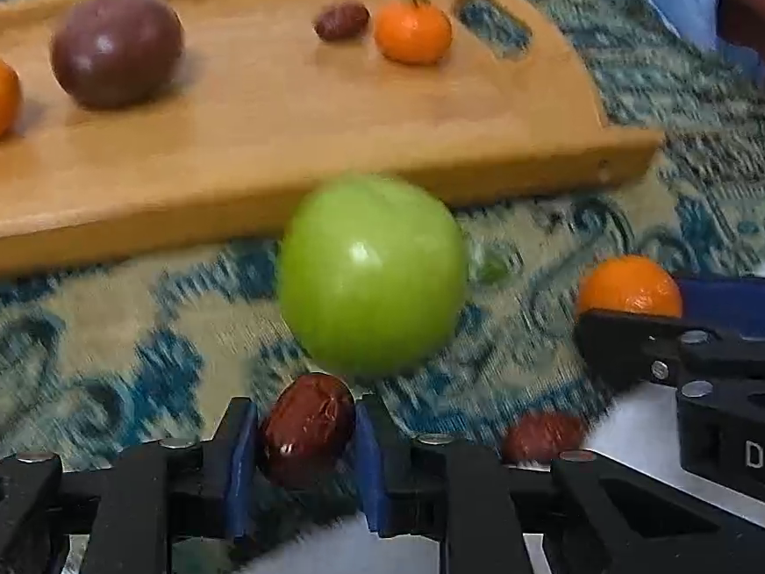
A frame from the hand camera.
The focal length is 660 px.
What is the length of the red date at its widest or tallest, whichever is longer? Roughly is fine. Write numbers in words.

Three centimetres.

